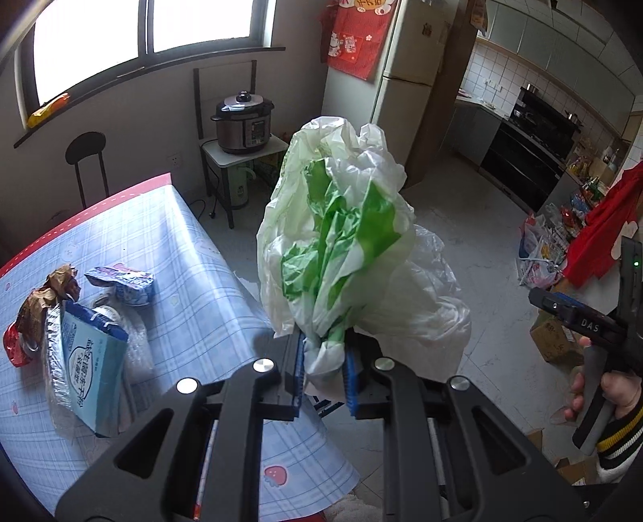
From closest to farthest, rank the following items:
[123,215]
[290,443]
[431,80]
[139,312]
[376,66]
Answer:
[290,443] → [139,312] → [123,215] → [376,66] → [431,80]

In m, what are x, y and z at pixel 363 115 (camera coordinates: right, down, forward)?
(0.232, -0.807, 1.217)

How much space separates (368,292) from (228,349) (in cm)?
20.8

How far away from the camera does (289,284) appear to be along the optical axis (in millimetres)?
97

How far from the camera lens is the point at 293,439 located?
191 millimetres

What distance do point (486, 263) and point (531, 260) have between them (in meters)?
0.423

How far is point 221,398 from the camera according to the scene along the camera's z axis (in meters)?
0.062

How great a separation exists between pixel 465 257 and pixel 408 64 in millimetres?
1273

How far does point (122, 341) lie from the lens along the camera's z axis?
179 mm

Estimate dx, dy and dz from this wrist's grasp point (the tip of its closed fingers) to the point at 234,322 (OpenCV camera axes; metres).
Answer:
(-0.096, 0.036, 0.125)

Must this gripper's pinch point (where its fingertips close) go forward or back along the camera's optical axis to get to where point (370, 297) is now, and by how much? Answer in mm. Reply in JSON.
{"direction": "back", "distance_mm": 37}

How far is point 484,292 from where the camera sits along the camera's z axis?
133.8cm

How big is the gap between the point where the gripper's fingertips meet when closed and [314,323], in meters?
0.040

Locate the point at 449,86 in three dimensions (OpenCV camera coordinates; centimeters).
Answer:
(87.3, -117.7, 122.3)

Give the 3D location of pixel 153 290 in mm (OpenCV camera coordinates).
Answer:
(-245, 47, 298)

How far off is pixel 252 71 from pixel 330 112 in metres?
0.568

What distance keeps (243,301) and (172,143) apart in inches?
51.07

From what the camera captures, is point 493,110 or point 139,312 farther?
point 493,110

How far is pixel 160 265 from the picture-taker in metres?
0.323

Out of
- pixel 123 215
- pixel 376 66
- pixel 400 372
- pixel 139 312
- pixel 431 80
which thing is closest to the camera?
pixel 400 372

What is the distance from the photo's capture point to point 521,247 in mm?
1623

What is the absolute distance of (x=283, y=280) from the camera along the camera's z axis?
99mm

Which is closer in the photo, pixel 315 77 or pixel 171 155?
pixel 171 155

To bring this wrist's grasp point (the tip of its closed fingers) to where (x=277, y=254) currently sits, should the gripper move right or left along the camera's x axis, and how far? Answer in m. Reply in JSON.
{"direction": "left", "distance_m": 0.020}

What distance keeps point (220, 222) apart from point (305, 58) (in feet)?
3.869

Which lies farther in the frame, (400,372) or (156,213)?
(156,213)

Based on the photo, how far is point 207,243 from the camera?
357 millimetres
